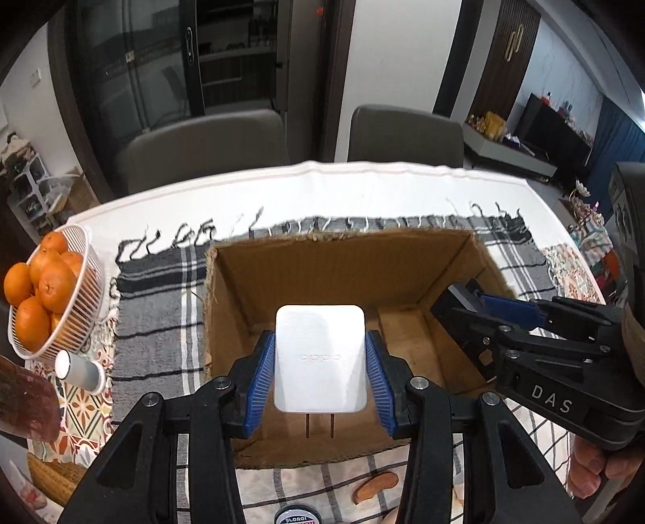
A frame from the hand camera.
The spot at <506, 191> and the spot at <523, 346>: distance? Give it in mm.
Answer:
712 millimetres
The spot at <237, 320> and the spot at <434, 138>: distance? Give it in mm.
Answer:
666 millimetres
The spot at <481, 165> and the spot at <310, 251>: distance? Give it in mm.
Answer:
2787 millimetres
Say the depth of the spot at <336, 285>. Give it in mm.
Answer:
235 millimetres
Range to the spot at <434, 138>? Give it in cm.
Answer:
55.6 centimetres
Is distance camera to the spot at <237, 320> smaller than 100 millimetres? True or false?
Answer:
false
